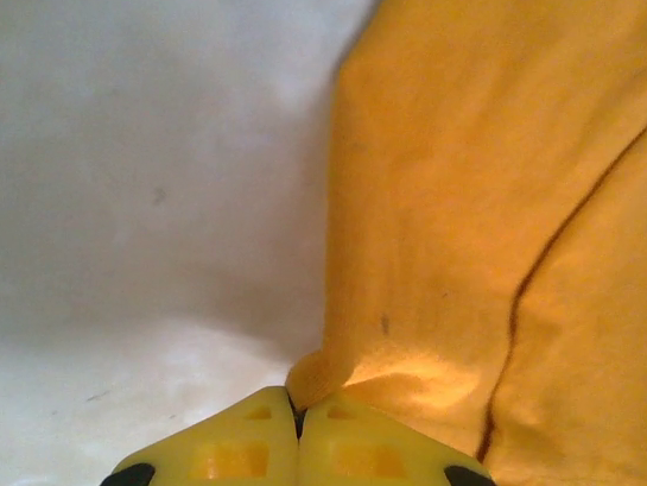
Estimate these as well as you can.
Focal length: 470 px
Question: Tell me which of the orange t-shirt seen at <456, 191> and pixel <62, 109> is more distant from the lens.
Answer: the orange t-shirt seen at <456, 191>

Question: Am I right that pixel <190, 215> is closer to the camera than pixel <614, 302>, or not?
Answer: yes

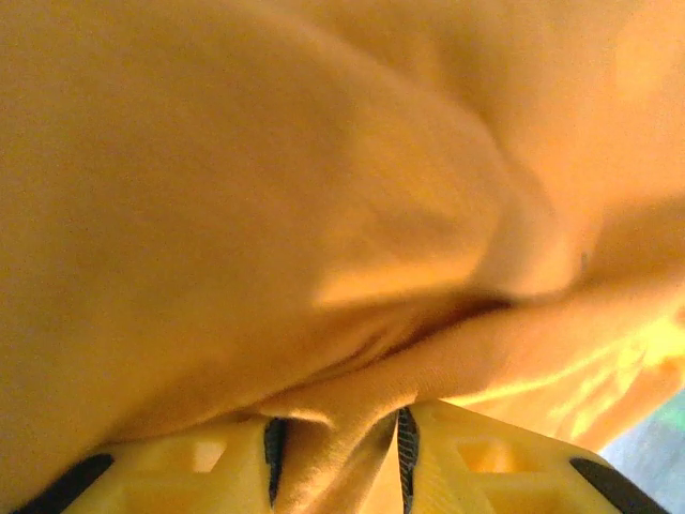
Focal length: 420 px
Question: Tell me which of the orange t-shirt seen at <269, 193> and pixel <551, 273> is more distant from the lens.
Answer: pixel <551, 273>

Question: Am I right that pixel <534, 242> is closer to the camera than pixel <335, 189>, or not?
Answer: no

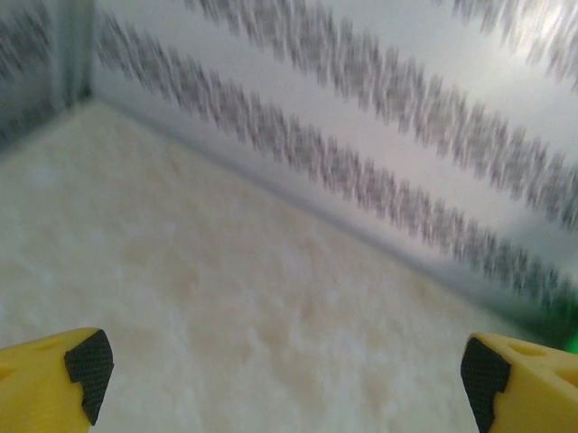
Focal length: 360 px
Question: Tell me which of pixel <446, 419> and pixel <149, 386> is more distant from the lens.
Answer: pixel <446, 419>

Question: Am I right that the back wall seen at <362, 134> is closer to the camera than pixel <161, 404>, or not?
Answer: no

